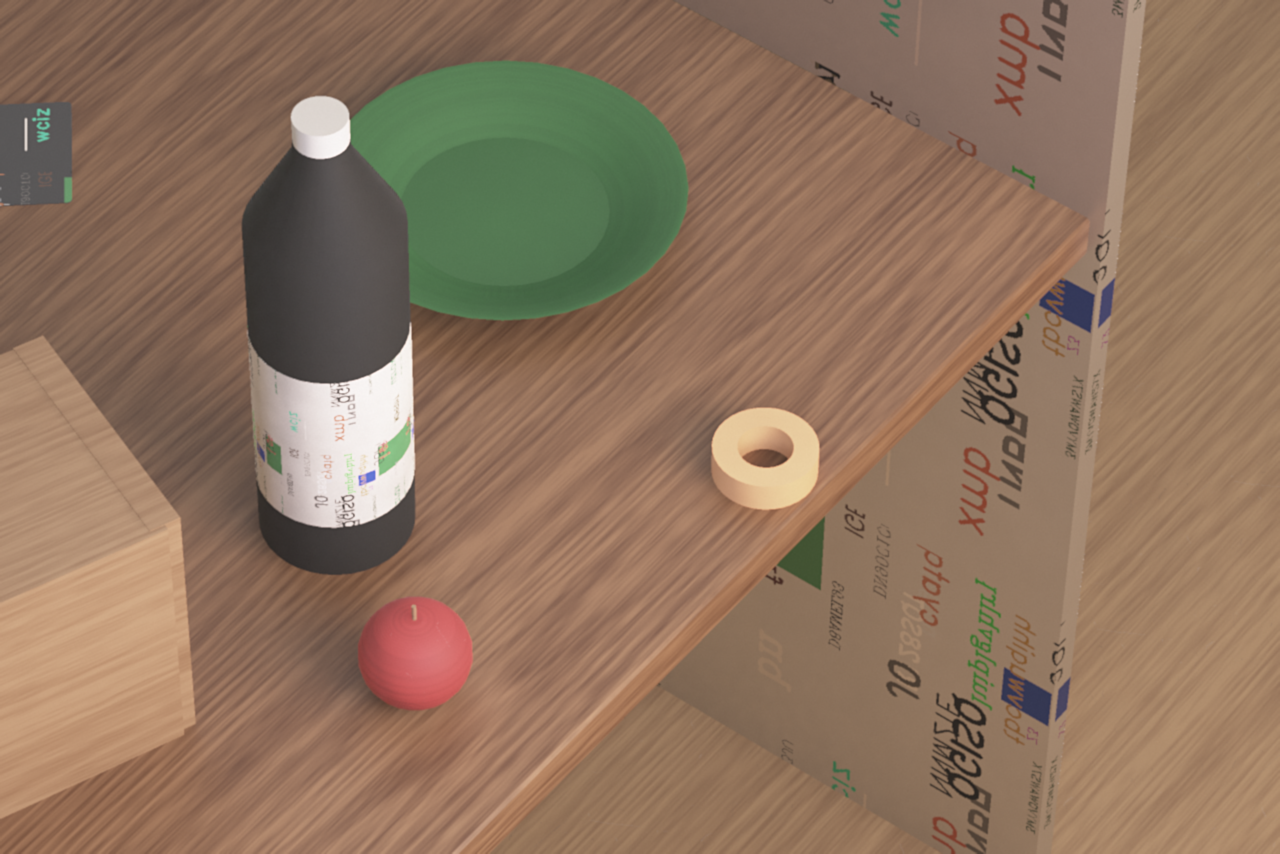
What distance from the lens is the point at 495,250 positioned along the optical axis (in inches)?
124.11

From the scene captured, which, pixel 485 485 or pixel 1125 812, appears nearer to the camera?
pixel 485 485

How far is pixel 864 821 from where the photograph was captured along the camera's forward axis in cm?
370.7

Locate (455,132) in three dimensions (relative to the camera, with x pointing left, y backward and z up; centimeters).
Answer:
(11.0, -321.5, 17.6)

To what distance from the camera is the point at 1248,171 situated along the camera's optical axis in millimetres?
4146

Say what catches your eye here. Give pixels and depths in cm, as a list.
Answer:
- plate [523,186]: 318.9 cm

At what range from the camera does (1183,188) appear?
4132 mm

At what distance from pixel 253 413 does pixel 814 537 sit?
2.318 ft

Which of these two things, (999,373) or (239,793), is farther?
(999,373)

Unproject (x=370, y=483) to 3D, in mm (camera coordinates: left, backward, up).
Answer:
(147, -2937, -31)

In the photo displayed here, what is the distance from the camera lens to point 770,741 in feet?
12.268

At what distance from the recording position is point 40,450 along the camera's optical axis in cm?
281.9

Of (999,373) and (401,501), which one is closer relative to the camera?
(401,501)

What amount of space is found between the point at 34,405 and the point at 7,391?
0.018 meters

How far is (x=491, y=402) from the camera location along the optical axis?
3075 millimetres

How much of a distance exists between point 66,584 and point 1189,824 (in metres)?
1.175

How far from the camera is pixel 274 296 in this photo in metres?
2.833

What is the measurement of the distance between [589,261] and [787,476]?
213mm
